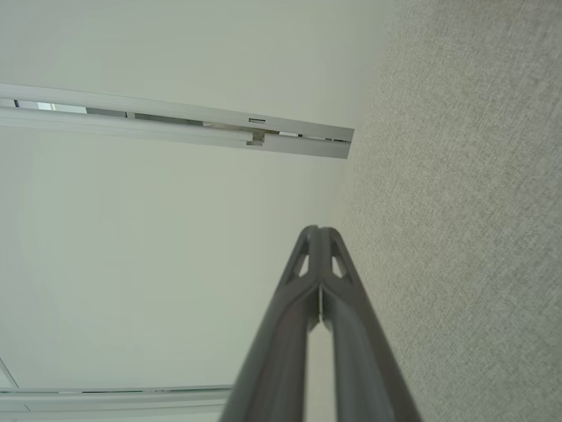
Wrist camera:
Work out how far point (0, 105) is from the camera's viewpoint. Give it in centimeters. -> 43.7 centimeters
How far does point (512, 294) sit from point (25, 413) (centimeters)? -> 101.4 centimeters
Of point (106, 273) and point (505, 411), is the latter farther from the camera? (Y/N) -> N
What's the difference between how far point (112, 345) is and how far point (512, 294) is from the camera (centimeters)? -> 52.6 centimeters
